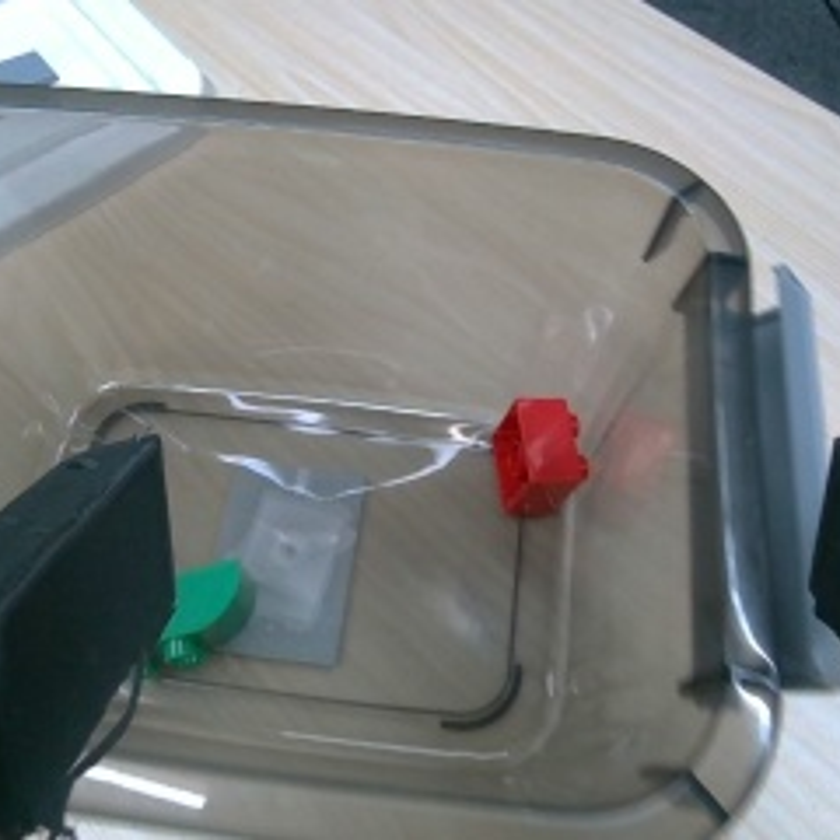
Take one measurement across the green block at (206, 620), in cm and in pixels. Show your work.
Real size ~ 3.6 cm
Edges: (195, 666), (222, 561)
Size in the image = sqrt((222 - 195)**2 + (666 - 561)**2) = 108 px
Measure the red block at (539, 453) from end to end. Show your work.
Real size ~ 4.1 cm
Edges: (530, 401), (550, 511)
Size in the image = sqrt((550 - 530)**2 + (511 - 401)**2) = 112 px
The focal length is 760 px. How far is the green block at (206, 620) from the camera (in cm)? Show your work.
Distance from the camera = focal length * real size / size in the image = 760 * 3.6 / 108 = 25.3 cm
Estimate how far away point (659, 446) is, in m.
0.188
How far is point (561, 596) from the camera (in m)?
0.270
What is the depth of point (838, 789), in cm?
24.2
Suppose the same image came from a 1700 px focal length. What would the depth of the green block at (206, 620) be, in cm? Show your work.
Distance from the camera = focal length * real size / size in the image = 1700 * 3.6 / 108 = 56.7 cm
